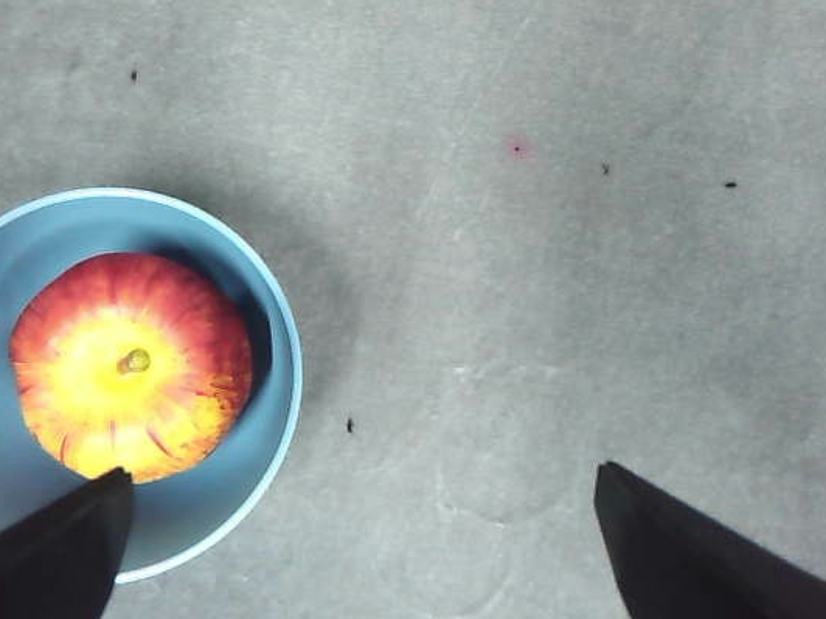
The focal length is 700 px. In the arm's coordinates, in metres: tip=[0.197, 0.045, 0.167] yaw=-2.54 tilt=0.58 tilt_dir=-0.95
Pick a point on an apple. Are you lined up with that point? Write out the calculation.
Apple: pixel (129, 348)
Where the gripper would land: (368, 474)
Error right in the image ≈ -0.071 m
Error up in the image ≈ 0.036 m
Image right, in the arm's axes = (cos(yaw), sin(yaw)) = (cos(-2.54), sin(-2.54)) = (-0.824, -0.566)
Image up, in the arm's axes = (-sin(yaw), cos(yaw)) = (0.566, -0.824)
Move = error right × image right + error up × image up = -0.071 × (-0.824, -0.566) + 0.036 × (0.566, -0.824) = (0.079, 0.011) m
Target = tip + move = (0.197, 0.045) + (0.079, 0.011) = (0.276, 0.056) m
Distance to move = √(0.079² + 0.011²) = 0.080 m
Lined up (within 0.02 m)? 0.080 ≥ 0.02, so no
